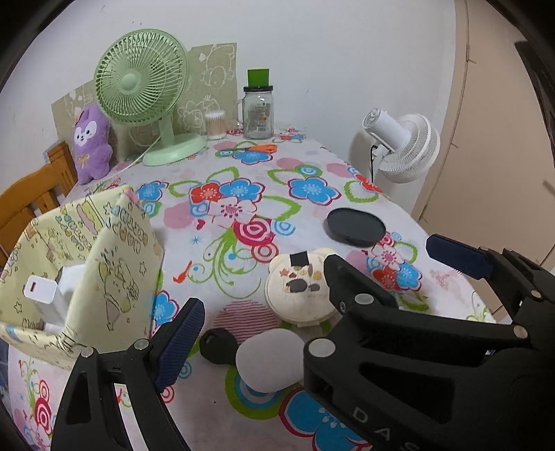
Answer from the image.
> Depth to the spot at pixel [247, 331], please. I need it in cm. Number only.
17.1
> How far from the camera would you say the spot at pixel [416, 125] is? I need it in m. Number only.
0.544
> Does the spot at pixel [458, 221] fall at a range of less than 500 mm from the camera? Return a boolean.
False
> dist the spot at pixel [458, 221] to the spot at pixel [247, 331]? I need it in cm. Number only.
124.5
